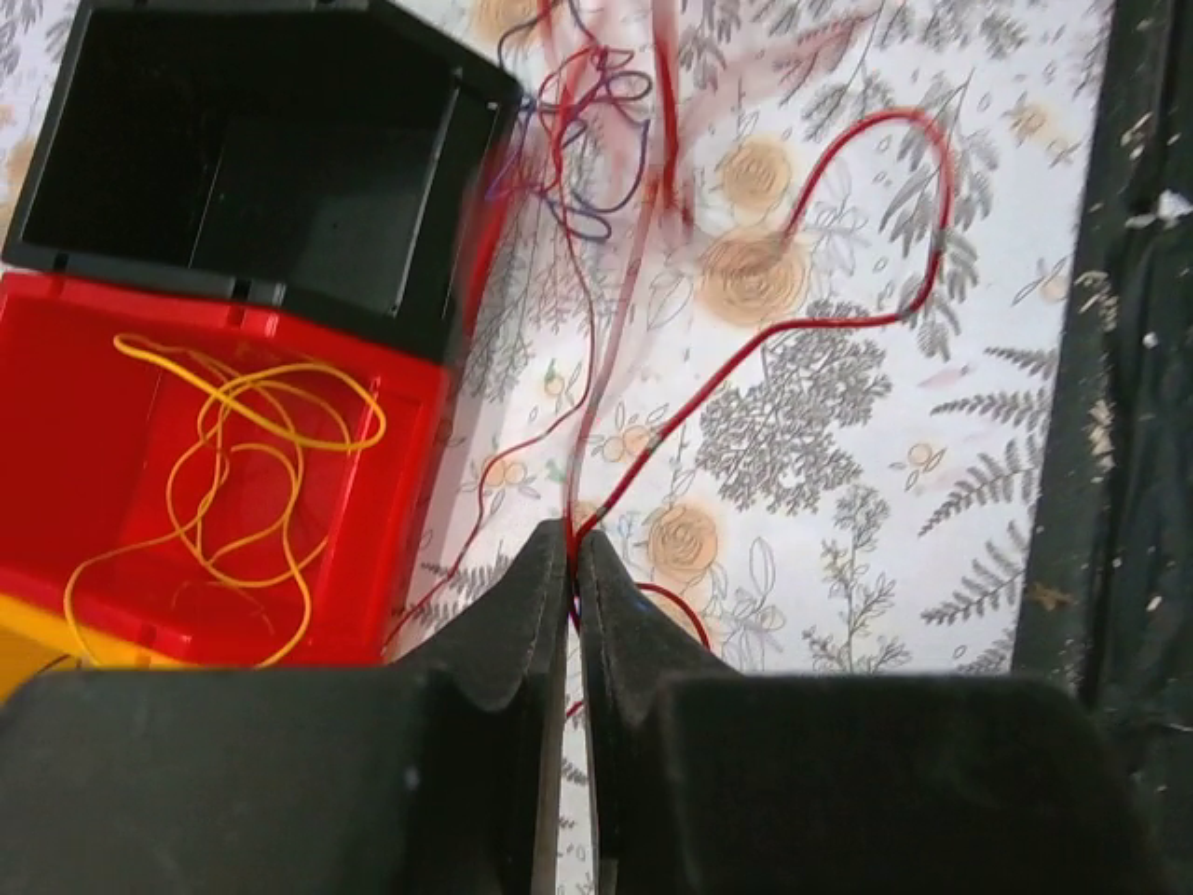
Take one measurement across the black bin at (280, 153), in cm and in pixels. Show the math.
True span ≈ 17.4 cm
Opposite edges: (53, 100), (468, 193)
Span in the image = √((468 − 53)² + (193 − 100)²) = 425 px
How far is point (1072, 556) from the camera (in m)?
0.24
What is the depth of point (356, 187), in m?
0.34
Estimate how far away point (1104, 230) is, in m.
0.25
